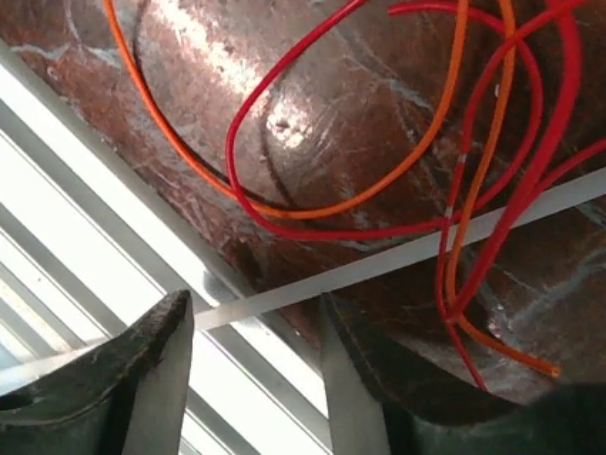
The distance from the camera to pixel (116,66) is 14.5 cm.
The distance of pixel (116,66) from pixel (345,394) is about 10.1 cm.
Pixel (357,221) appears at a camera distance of 14.4 cm.
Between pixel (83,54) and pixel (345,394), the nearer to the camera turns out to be pixel (345,394).
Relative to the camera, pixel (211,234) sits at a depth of 15.6 cm.
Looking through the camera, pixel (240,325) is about 16.4 cm away.
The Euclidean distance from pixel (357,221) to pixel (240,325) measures 4.9 cm.
